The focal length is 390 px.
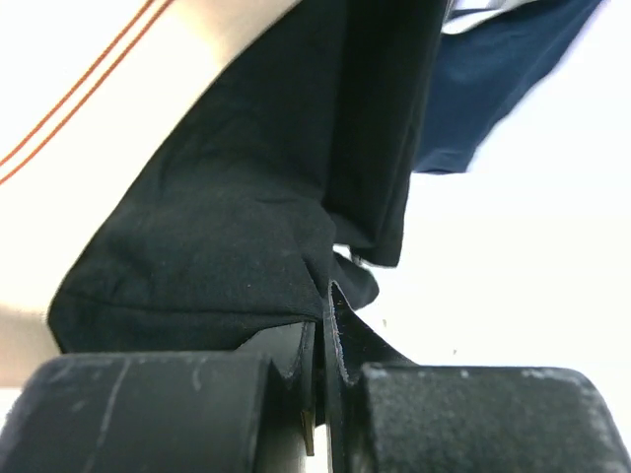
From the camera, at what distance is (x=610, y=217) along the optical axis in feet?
1.64

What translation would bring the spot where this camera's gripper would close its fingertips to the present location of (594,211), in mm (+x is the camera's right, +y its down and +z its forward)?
(358, -59, 355)

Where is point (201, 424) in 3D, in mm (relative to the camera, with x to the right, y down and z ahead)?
(-10, 14, 30)

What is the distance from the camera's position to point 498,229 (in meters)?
0.58

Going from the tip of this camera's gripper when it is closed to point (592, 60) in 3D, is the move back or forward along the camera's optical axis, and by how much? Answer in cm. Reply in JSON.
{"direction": "forward", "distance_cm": 25.7}

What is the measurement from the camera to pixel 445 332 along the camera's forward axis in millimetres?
519

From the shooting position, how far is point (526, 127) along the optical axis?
0.47m

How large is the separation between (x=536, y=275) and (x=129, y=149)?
0.62 meters

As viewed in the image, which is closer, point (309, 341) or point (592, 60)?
point (309, 341)

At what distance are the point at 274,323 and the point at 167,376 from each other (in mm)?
66

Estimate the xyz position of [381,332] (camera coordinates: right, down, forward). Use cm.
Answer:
(7.0, 11.0, 47.3)

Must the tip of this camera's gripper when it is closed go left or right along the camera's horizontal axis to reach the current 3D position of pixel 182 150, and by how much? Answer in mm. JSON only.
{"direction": "left", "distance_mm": 54}

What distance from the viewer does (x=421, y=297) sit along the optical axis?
20.95 inches

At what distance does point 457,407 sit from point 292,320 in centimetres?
7.2

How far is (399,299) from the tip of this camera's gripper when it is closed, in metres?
0.38

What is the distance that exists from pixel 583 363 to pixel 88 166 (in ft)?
2.39

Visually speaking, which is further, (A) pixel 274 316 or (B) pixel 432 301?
(B) pixel 432 301

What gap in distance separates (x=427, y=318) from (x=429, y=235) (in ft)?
0.48

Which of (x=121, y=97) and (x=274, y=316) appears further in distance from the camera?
(x=121, y=97)

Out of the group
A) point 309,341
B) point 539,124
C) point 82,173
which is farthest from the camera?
point 539,124

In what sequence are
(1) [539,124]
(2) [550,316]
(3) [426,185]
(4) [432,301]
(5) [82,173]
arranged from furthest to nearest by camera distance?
(2) [550,316]
(3) [426,185]
(4) [432,301]
(1) [539,124]
(5) [82,173]

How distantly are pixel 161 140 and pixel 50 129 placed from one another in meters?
0.04

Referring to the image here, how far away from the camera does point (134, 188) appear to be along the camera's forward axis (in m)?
0.14

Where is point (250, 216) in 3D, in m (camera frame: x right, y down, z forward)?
(-0.025, -0.009, 0.136)

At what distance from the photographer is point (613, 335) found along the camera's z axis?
2.020 feet

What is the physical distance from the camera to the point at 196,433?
0.098 feet

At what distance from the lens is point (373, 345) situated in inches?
3.30
